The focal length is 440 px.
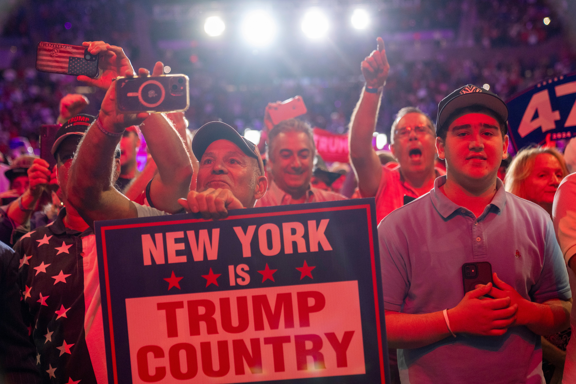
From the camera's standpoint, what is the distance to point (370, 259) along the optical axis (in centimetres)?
130

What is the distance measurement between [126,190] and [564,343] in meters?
2.39

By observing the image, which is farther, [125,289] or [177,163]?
[177,163]

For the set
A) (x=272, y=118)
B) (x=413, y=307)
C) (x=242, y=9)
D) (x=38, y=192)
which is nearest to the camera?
(x=413, y=307)

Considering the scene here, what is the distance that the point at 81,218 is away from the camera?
1.84 m

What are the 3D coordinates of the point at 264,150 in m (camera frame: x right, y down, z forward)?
(-0.39, -0.68, 7.25)

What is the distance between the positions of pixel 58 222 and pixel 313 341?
47.6 inches

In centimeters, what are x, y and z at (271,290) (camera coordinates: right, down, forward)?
(-5, 29, 131)

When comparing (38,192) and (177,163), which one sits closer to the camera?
(177,163)

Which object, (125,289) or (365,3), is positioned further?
(365,3)

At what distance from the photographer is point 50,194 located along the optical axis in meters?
3.12

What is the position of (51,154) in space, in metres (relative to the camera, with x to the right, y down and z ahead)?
(-1.26, -0.20, 2.35)

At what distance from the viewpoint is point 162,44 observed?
20297mm

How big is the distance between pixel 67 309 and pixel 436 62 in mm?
18973

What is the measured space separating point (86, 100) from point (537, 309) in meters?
2.77

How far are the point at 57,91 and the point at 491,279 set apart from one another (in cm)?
1767

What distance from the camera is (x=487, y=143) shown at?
1.56 metres

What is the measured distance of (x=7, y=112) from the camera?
14.8m

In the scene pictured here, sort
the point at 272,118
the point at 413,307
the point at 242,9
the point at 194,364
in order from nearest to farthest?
the point at 194,364
the point at 413,307
the point at 272,118
the point at 242,9

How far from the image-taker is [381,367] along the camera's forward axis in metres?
1.28

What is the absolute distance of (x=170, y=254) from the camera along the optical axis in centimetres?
133

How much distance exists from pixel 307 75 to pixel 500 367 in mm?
18972

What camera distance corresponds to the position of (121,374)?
1.30 m
